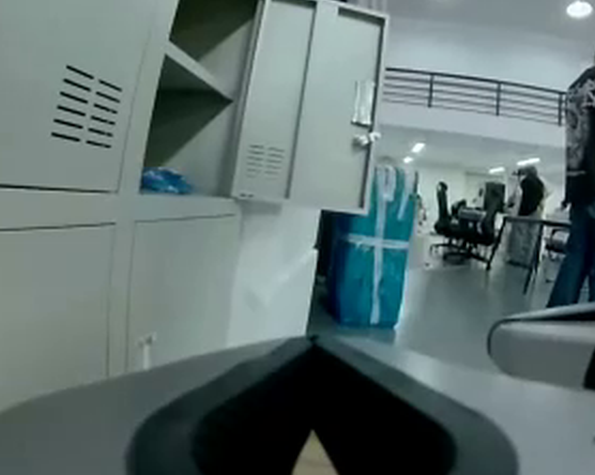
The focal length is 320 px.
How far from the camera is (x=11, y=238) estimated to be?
196 millimetres

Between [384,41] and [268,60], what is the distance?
9.56 inches

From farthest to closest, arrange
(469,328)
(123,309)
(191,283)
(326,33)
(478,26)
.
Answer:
(478,26)
(469,328)
(326,33)
(191,283)
(123,309)

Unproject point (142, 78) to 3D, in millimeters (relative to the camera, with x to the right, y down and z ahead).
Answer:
(-161, -159, 286)

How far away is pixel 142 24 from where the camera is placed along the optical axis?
0.262m

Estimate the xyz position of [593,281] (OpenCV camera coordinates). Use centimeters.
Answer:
(141.3, 26.7, 123.7)

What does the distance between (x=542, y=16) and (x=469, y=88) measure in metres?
1.859

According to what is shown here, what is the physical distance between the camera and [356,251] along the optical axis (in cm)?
170.4

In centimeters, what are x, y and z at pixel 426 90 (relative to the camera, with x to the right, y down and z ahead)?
(229.2, -253.0, 502.5)

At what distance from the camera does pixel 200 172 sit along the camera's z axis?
2.061 ft

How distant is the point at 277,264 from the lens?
0.688 meters

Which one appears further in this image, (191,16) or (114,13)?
(191,16)

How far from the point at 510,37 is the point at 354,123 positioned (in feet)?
20.500

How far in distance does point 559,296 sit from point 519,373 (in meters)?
1.822

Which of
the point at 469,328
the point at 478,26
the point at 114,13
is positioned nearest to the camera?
the point at 114,13

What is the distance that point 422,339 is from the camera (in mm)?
1715

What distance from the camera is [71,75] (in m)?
0.209

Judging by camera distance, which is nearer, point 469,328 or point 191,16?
point 191,16

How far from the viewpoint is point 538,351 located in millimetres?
119

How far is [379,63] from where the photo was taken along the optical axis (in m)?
0.571

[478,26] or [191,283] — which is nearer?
[191,283]

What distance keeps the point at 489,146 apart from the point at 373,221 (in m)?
4.456

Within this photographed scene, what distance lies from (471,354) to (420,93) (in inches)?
190.66
